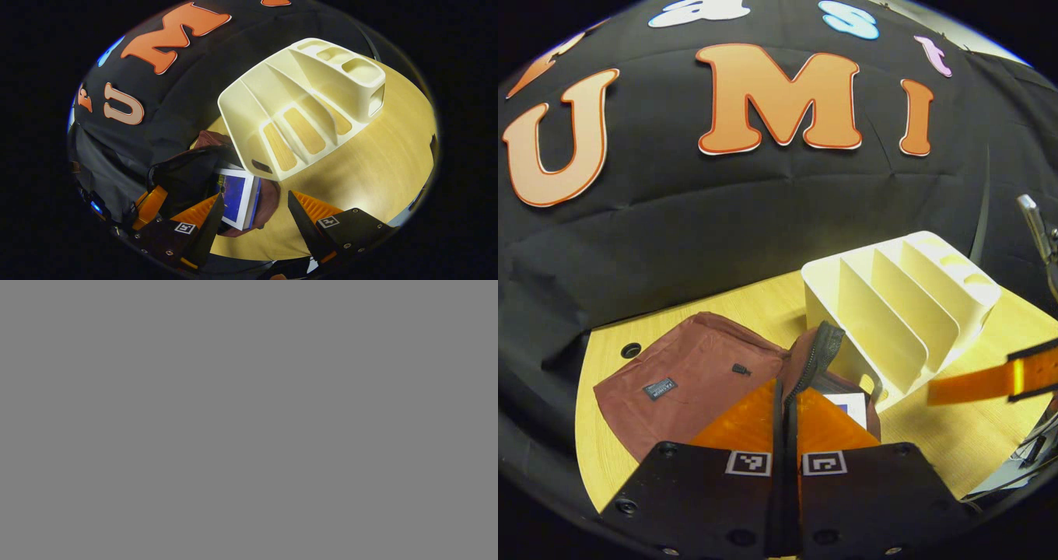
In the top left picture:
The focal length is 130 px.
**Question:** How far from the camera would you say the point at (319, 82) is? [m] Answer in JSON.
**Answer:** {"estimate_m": 0.258}

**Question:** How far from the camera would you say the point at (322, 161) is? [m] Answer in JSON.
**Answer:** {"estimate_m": 0.258}

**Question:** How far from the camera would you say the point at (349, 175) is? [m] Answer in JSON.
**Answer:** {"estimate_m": 0.201}

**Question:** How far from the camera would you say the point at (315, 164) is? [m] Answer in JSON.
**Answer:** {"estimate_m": 0.265}

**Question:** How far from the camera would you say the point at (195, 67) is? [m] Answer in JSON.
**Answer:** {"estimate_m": 0.342}

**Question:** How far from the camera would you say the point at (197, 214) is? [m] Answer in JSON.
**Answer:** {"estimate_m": 0.092}

